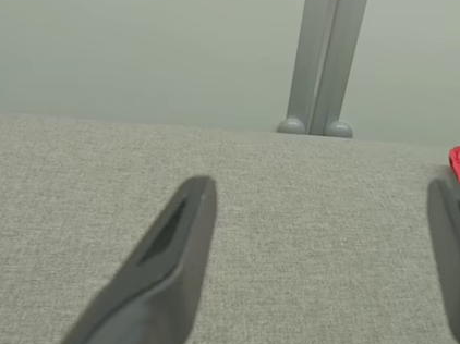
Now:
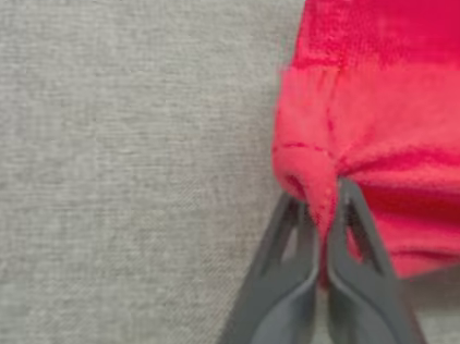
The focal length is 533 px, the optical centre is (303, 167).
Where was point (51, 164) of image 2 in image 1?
[220, 331]
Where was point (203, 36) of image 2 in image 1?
[301, 246]
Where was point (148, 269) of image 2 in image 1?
out of view
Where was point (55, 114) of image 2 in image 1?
[219, 299]
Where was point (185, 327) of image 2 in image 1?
out of view
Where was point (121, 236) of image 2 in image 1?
out of view
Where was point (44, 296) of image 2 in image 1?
out of view
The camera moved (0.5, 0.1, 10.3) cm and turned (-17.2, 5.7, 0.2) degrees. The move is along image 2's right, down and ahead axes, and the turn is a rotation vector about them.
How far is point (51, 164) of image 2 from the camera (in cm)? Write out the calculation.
In image 1: (220, 331)
Lens distortion: small
Without the rotation = (220, 331) rotated by (17.2, -5.7, -0.2) degrees = (170, 168)
Shift in x = 170 - 51 = 119 px
Pixels from centre = 170 - 303 = -133 px
Depth = (focal length × move right - pixels from centre × move ahead) / shift = (533 × 0.5 - (-133) × 10.3) / 119 = (266.5 - (-1369.9)) / 119 = 1636.4 / 119 = 13.8 cm
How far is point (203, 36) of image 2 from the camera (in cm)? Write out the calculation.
In image 1: (301, 246)
Lens distortion: small
Without the rotation = (301, 246) rotated by (17.2, -5.7, -0.2) degrees = (247, 85)
Shift in y = 85 - 36 = 49 px
Pixels from centre = 85 - 167 = -82 px
Depth = (focal length × move down - pixels from centre × move ahead) / shift = (533 × 0.1 - (-82) × 10.3) / 49 = (53.3 - (-844.6)) / 49 = 897.9 / 49 = 18.3 cm
